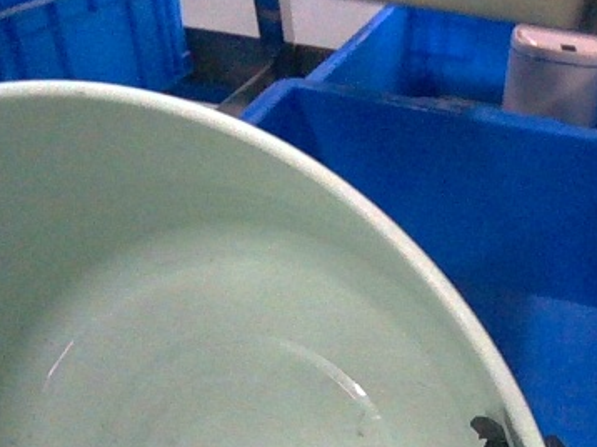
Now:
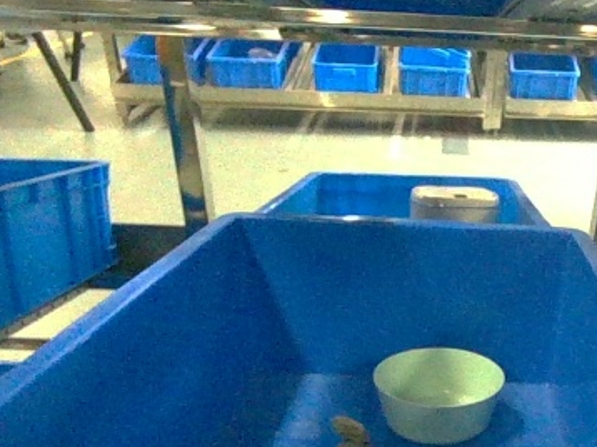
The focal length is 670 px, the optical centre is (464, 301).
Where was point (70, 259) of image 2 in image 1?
[138, 72]
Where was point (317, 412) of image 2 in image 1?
hidden
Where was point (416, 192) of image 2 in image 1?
[517, 35]
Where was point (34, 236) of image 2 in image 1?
[96, 49]
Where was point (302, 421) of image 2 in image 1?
hidden
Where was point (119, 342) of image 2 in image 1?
hidden
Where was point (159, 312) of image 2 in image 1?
hidden
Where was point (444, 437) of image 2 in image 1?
hidden
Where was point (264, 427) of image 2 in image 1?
hidden
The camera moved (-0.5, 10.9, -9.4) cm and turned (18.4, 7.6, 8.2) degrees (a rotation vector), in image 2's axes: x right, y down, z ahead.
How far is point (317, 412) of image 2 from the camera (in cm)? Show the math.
Same point in image 1: hidden, so can't triangulate
Estimated depth ≈ 62.7 cm
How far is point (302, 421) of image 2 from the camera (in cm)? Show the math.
Same point in image 1: hidden, so can't triangulate
Estimated depth ≈ 61.2 cm
